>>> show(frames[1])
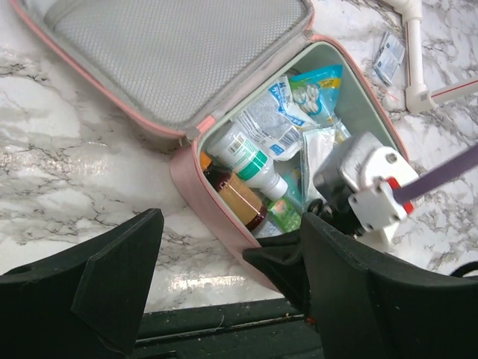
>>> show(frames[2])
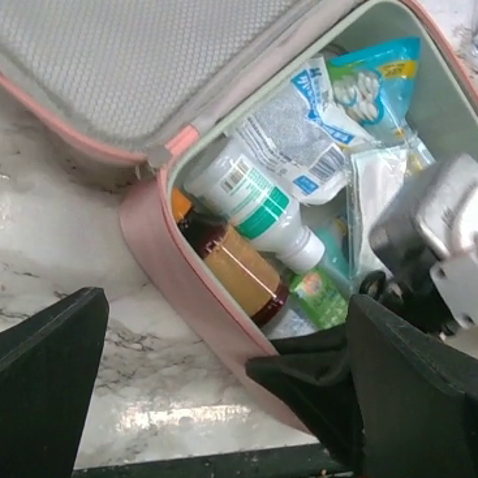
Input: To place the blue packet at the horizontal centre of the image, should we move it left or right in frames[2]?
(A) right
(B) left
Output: (B) left
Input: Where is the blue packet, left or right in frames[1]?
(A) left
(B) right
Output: (B) right
